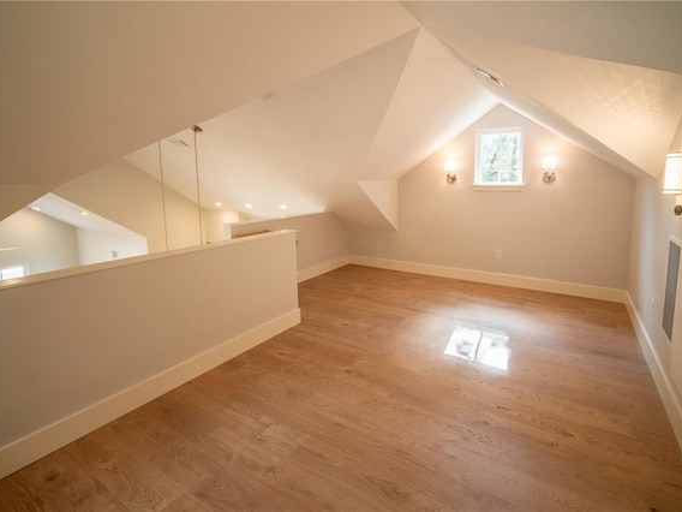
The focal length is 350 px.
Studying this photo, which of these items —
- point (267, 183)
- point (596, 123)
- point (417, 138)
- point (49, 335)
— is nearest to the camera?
point (49, 335)

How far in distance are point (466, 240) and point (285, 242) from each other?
3084mm

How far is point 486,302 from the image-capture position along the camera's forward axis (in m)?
4.54

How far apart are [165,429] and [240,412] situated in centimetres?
46

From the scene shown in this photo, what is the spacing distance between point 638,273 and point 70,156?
503 cm

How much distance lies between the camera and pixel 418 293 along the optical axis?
16.1 feet

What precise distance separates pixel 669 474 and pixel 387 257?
465 cm

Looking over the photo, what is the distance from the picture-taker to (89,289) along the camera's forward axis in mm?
2133

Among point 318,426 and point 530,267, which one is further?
point 530,267

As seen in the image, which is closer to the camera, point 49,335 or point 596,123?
point 49,335

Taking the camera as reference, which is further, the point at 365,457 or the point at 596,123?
the point at 596,123

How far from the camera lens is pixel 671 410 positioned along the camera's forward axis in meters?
2.25

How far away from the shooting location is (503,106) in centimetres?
485

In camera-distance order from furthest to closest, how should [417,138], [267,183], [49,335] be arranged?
[267,183]
[417,138]
[49,335]

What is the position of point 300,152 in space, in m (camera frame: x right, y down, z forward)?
(-0.50, -1.27, 4.34)

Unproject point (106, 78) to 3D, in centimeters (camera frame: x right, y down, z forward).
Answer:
(-111, -84, 166)

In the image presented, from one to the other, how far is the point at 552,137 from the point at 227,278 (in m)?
4.37

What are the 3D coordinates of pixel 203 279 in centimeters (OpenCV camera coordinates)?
(-110, 19, 281)

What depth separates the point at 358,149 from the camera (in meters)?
4.01

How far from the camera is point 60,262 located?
316 inches

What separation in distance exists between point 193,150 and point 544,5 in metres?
4.87

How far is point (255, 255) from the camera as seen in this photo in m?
3.28

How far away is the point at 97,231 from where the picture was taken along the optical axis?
25.4 ft
